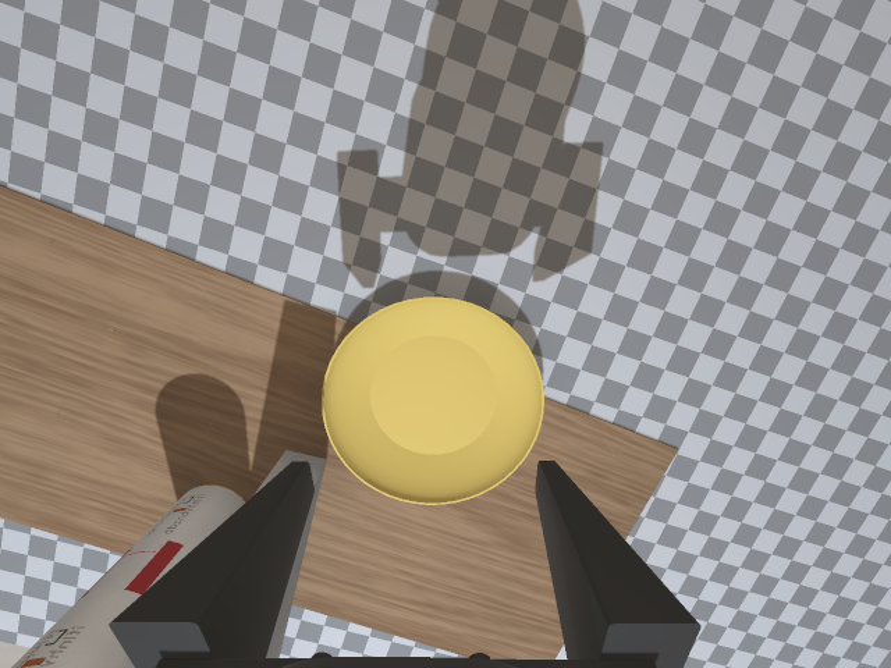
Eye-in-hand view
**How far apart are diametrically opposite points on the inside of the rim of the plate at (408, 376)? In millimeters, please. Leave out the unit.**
140

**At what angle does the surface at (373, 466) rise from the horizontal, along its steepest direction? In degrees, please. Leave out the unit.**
34

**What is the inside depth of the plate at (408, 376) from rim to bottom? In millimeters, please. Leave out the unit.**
17

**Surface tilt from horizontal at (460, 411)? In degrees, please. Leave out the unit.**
0

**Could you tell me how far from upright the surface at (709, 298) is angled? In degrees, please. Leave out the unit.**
90

